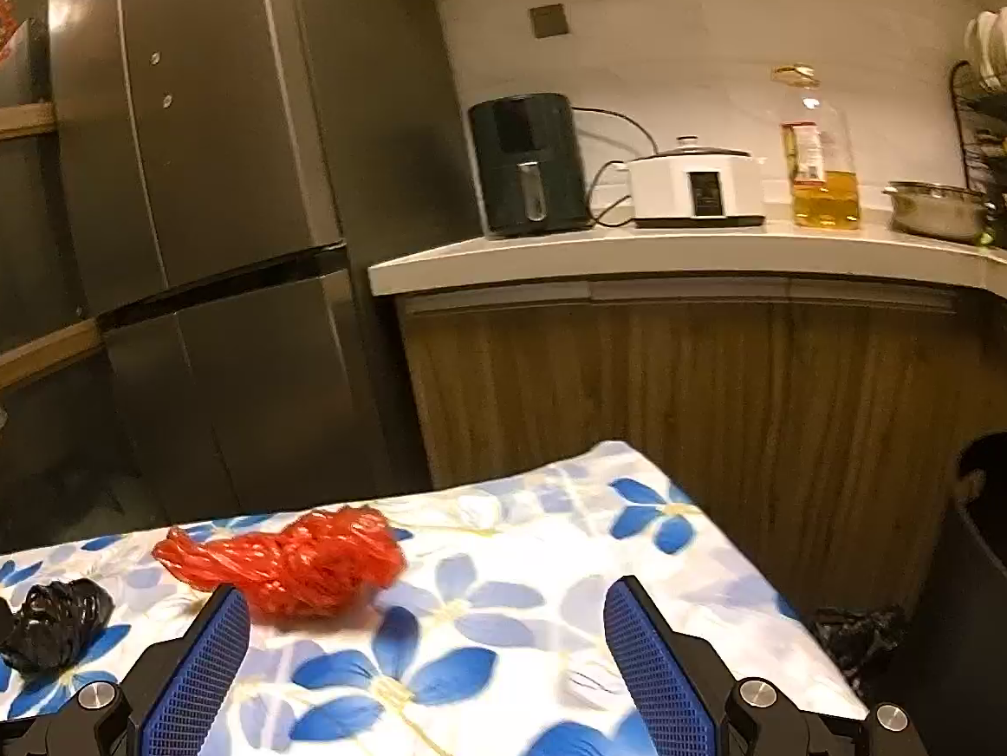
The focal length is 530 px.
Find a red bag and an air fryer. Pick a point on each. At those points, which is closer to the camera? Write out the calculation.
Red bag: pixel (295, 563), depth ≈ 26.5 cm
Air fryer: pixel (529, 165), depth ≈ 89.9 cm
Compare the depths: 26.5 < 89.9
Answer: red bag
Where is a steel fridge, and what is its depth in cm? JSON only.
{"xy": [226, 247], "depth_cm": 77.3}
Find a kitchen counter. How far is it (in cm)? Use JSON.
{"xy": [694, 256], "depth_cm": 59.7}
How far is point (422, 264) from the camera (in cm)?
78.0
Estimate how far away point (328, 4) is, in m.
0.649
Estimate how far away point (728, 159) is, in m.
0.709
